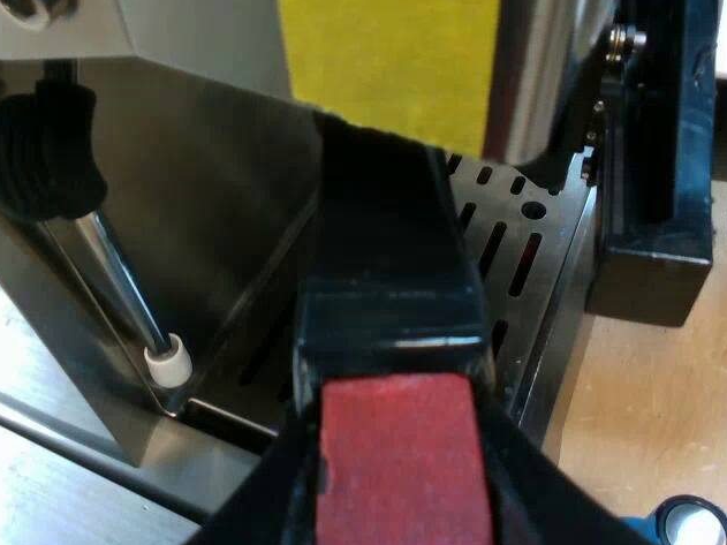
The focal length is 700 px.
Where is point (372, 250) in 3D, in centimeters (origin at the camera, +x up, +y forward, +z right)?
(0.3, 10.6, 0.1)

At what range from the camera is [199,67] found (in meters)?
0.093

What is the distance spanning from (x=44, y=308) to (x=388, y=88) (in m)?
0.138

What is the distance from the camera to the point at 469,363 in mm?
92

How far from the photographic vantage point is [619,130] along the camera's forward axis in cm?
14.5

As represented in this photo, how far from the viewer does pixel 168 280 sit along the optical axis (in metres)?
0.225

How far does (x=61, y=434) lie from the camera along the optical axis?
24.8cm

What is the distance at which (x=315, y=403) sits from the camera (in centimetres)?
9.2

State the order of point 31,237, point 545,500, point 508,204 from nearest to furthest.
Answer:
point 545,500 → point 31,237 → point 508,204

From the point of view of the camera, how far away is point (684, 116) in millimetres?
132

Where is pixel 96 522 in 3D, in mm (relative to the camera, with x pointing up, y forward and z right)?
(-82, 230, -88)

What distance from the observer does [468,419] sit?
0.282 ft

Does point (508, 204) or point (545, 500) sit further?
point (508, 204)

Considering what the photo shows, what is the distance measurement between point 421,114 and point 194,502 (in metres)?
0.190

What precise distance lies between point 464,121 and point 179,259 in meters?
0.162

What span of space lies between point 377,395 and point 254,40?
0.046 m

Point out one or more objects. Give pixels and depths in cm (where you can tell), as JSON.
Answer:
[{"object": "slotted drip tray", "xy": [514, 244], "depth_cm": 29.7}, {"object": "blue ring", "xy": [684, 527]}, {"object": "steam wand", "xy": [126, 284], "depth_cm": 19.0}, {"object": "dark blue block", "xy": [656, 135]}]

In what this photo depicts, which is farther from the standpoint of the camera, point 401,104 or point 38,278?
point 38,278
